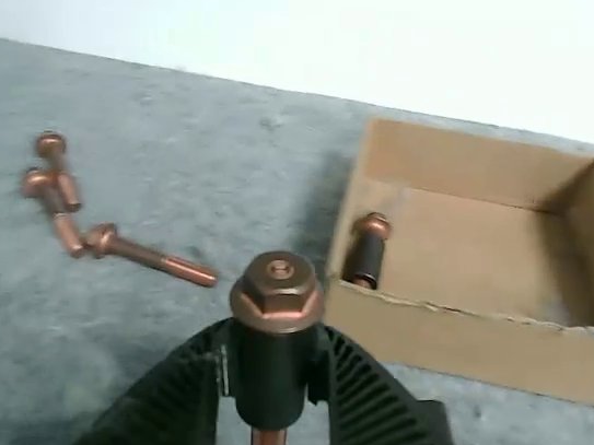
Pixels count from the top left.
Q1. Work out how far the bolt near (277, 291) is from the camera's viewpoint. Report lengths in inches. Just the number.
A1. 4.1

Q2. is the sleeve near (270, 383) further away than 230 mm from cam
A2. no

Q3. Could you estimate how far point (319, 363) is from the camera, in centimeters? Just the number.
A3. 11.4

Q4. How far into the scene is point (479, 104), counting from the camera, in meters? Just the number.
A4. 0.431

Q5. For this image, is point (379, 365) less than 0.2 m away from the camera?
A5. yes

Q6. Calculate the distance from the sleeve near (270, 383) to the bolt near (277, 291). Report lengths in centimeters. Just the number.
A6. 2.5

